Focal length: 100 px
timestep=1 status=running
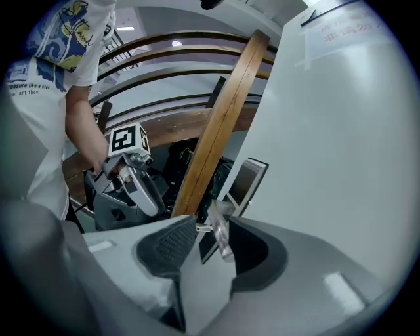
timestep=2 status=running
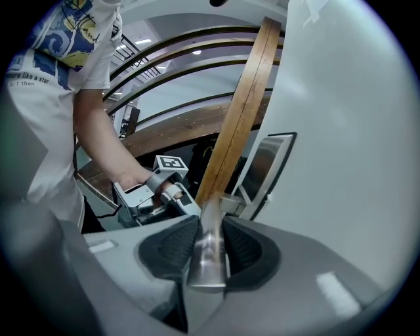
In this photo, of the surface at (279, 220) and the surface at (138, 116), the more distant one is the surface at (138, 116).
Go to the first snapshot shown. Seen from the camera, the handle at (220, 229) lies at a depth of 13.6 cm.
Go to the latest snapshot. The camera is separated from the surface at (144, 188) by 16.0 cm.
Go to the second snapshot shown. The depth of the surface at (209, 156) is 106.7 cm.
